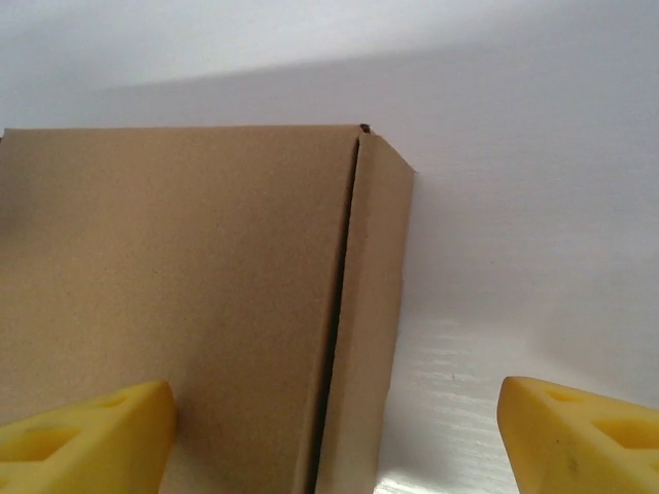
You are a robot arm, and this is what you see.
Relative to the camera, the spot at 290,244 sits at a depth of 9.1 centimetres.
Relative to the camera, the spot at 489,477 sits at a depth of 10.9 centimetres.
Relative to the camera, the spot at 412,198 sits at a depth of 12.2 centimetres.
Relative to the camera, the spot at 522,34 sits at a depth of 11.0 centimetres.
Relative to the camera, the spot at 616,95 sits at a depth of 10.0 centimetres.
